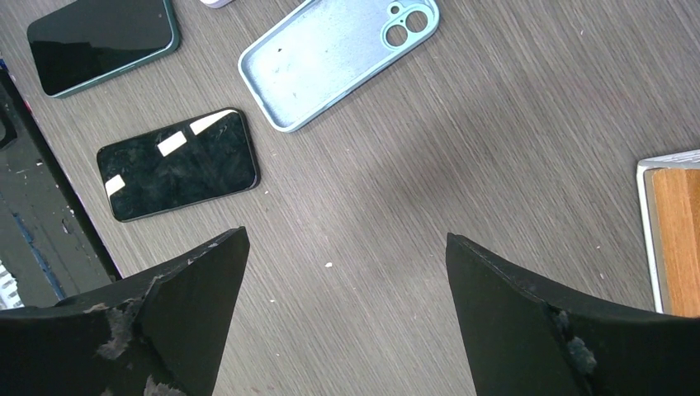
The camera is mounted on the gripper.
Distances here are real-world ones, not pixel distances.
[request] Give me the direct distance from point (308, 76) to point (258, 219). A rough figure will do. Write numbers in words.
[reply] Five inches.
[request] Give me the direct distance from point (446, 179) to point (83, 297). A rough figure will do. Write numbers in words.
[reply] Nine inches.
[request] Give me the direct distance from point (48, 172) to point (92, 80). A rough figure will do. Write numbers in words.
[reply] Four inches.
[request] Find the depth of point (48, 172). A rough figure will do. Write numbers in words.
[reply] Thirteen inches.
[request] distance from camera to point (258, 219)? A rough figure will do. Write numbers in words.
[reply] Twelve inches.
[request] Compared with point (21, 300), is point (308, 76) farther from the camera?
[reply] No.
[request] Give the depth of point (83, 297) relative to the camera. A rough figure will do. Write numbers in words.
[reply] Three inches.
[request] Could you estimate how far point (446, 179) is from the camera? A rough figure will do. Write numbers in words.
[reply] Eleven inches.
